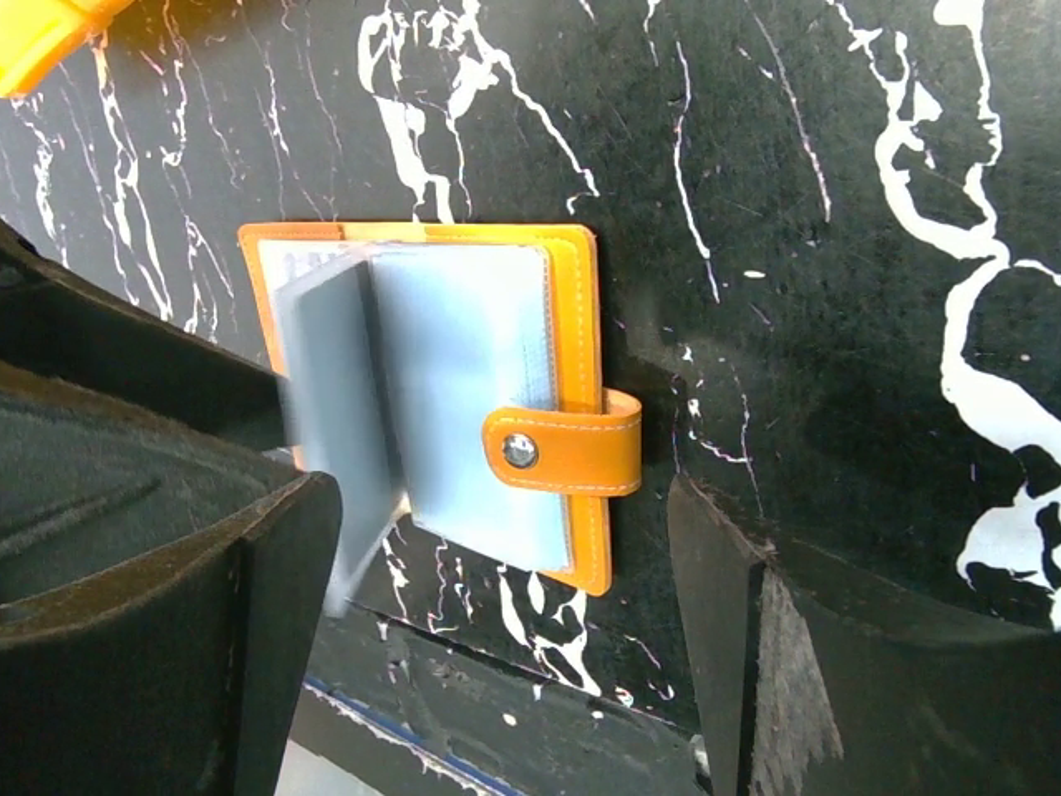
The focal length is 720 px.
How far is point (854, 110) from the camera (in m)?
0.13
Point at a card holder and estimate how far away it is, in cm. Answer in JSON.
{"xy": [430, 319], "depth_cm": 20.3}
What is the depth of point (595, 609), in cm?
22.2
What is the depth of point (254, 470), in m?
0.15
